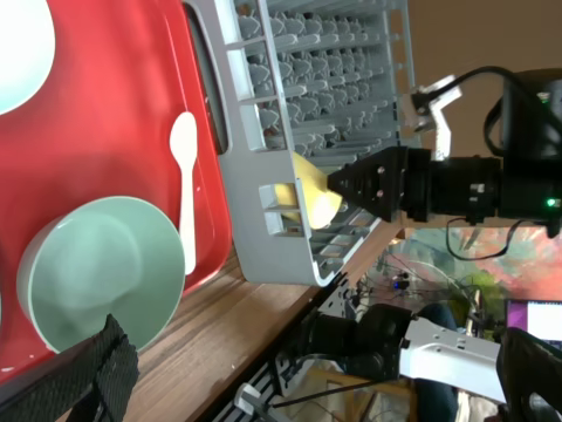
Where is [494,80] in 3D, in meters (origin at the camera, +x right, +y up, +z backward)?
(0.438, 0.268, -0.738)

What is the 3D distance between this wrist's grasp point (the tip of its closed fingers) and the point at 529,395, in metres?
0.050

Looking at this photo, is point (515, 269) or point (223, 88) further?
point (515, 269)

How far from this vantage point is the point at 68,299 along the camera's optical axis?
300 millimetres

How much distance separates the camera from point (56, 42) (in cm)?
29.2

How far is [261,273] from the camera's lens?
451 millimetres

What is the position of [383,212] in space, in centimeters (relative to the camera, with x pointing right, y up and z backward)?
(9.0, -0.2, -32.8)

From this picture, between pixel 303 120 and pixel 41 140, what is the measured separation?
1.155 ft

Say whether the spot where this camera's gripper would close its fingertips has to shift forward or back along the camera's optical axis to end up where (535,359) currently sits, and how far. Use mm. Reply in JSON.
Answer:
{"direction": "back", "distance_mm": 20}

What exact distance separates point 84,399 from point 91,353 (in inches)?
0.39

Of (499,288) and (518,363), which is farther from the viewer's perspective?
(499,288)

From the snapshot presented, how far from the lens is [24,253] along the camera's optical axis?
27.7 cm

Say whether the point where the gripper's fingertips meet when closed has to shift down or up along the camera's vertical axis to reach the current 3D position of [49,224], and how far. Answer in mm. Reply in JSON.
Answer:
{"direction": "up", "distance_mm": 25}

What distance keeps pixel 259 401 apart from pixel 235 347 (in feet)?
0.219

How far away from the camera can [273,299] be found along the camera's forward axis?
20.37 inches

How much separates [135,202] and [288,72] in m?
0.281

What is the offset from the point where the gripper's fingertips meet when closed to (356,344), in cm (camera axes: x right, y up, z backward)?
(9.1, -14.0, -39.3)

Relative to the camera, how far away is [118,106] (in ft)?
1.092

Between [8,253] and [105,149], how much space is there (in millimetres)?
103

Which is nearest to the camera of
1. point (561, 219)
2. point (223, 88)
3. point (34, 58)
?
point (34, 58)

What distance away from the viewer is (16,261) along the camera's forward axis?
0.897ft

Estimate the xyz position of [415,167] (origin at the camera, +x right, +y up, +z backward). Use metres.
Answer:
(0.117, 0.038, -0.323)

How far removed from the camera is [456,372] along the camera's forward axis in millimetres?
421

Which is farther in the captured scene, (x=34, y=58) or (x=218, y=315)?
(x=218, y=315)

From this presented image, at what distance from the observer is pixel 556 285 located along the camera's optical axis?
2.033 metres

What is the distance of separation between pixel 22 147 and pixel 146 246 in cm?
11.5

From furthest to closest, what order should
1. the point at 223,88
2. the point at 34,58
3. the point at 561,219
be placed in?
the point at 223,88
the point at 561,219
the point at 34,58
